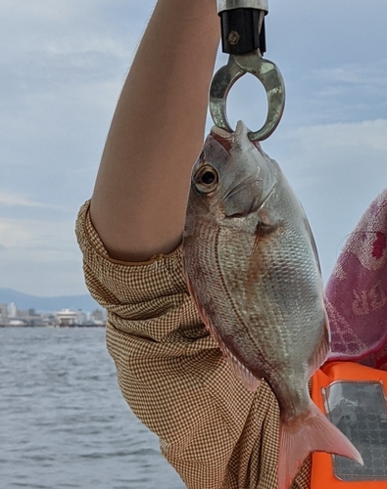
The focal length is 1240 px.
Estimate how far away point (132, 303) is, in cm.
114.1
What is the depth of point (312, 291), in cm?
83.3
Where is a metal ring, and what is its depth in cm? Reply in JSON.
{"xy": [266, 79], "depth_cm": 80.7}
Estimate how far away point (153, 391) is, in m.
1.191
